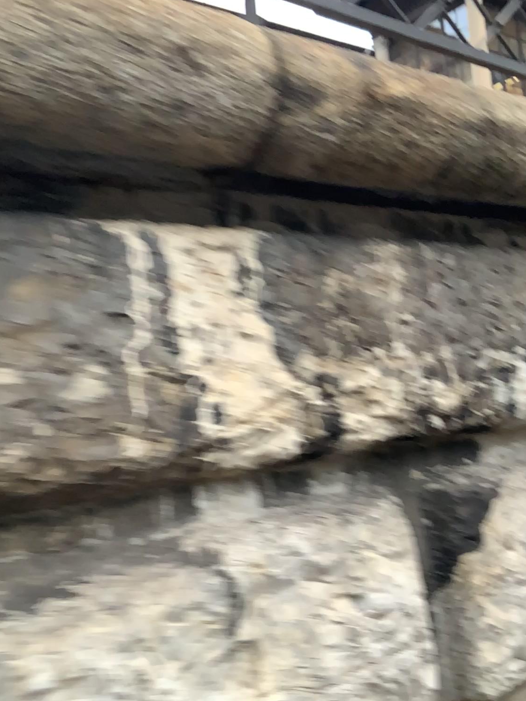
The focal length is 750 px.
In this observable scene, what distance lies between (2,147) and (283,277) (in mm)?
411

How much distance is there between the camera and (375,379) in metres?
1.15

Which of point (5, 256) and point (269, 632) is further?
point (269, 632)

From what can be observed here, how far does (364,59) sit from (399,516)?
0.70m

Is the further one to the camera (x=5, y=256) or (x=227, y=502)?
(x=227, y=502)

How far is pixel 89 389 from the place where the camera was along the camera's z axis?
0.88 metres

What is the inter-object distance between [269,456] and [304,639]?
25 cm

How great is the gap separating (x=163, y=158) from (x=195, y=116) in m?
0.07

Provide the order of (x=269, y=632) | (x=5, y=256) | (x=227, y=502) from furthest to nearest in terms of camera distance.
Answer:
1. (x=227, y=502)
2. (x=269, y=632)
3. (x=5, y=256)

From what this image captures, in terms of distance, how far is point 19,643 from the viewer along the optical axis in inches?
31.1

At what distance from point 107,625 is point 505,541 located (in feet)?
2.46

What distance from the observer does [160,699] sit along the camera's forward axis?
865 millimetres

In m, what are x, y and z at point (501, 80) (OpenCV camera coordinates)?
(0.49, -0.55, 1.54)

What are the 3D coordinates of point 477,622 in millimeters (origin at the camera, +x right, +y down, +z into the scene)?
(357, 453, 1244)

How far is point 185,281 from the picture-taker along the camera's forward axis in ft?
3.22

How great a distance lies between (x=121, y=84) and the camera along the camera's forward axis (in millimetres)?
834

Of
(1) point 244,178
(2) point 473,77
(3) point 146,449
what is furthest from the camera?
(2) point 473,77

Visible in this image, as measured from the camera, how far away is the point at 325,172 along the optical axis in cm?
113

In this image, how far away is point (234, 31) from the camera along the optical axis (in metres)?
0.92

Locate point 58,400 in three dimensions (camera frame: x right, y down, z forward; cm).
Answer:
(-23, 6, 86)

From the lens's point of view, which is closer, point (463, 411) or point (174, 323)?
point (174, 323)

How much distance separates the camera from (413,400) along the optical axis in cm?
119

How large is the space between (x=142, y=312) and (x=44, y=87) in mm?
283
